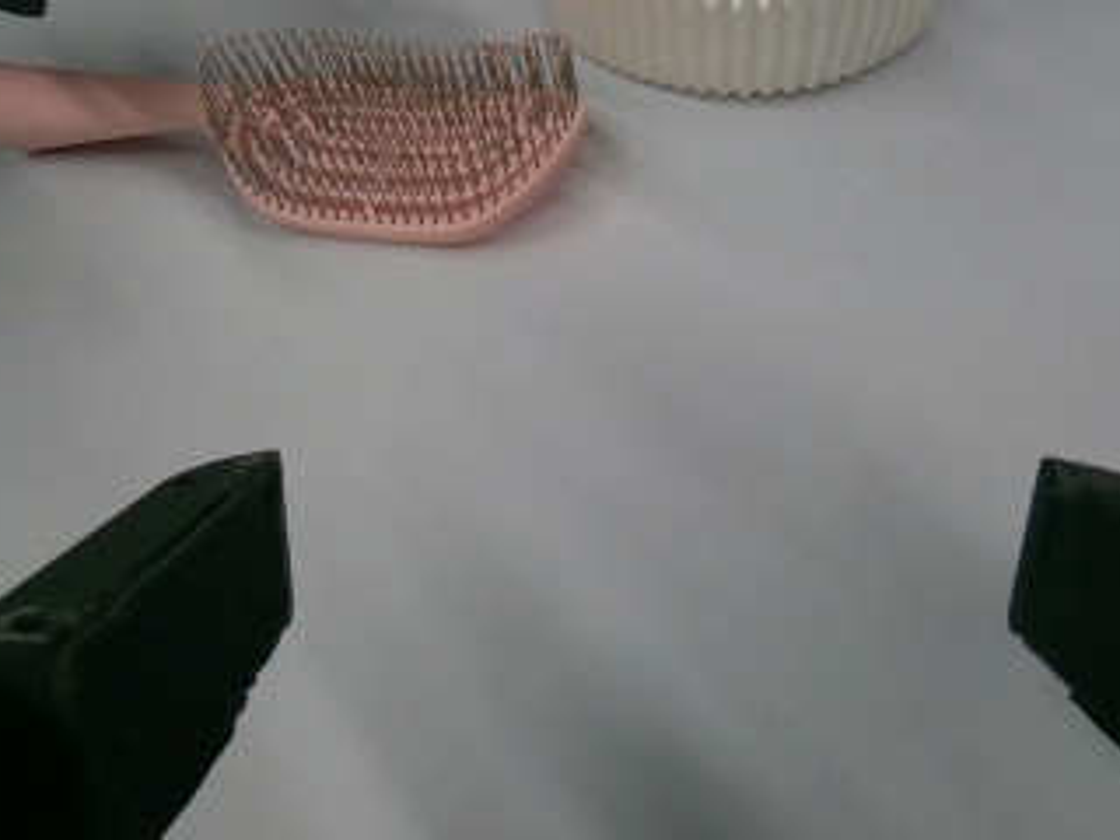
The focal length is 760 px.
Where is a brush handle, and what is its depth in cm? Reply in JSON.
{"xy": [40, 110], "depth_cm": 25.9}
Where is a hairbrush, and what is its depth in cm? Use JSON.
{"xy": [390, 141], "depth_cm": 23.5}
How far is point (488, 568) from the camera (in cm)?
16.2
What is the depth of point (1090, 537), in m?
0.076
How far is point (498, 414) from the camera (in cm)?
18.5
